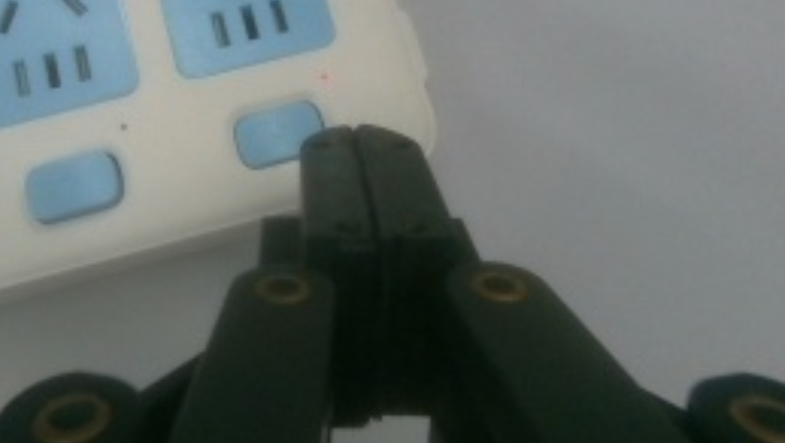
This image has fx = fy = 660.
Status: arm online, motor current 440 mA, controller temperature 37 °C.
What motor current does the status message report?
The reported motor current is 440 mA.

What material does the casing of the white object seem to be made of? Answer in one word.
Plastic

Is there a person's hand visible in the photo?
No, no hand is visible.

depth from camera for the end blue button at (274, 135)
Answer in mm.
Approximately 134 millimeters.

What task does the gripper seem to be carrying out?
It seems to be pressing a switch on a power strip.

